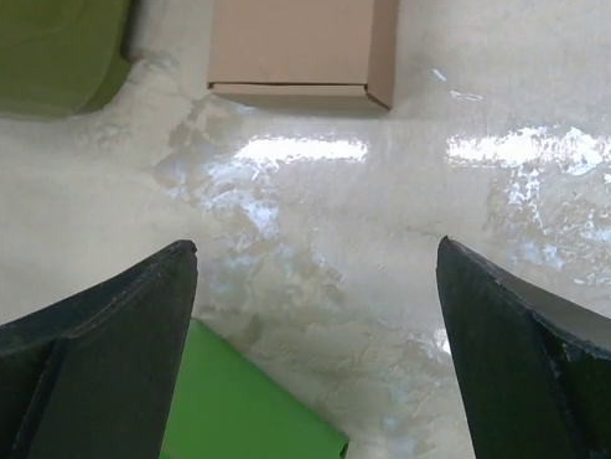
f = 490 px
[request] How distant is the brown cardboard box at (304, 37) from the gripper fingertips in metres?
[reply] 0.137
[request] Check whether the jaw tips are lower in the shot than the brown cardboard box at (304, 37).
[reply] yes
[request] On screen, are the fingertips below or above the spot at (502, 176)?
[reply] below
